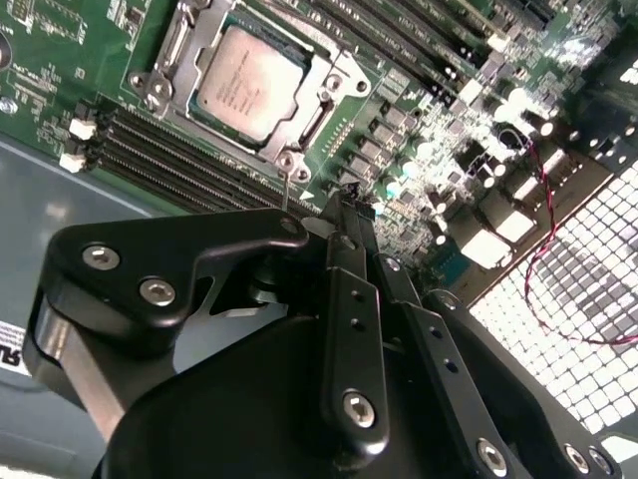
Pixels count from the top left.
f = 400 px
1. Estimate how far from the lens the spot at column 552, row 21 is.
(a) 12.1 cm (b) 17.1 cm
b
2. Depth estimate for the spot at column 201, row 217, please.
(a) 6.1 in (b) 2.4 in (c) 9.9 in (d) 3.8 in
d
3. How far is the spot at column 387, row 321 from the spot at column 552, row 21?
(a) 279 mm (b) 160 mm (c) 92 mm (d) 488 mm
b
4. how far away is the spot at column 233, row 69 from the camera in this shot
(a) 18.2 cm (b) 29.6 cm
a
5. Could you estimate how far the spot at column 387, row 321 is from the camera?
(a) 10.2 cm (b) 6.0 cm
a
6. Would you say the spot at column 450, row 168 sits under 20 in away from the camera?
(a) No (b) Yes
b
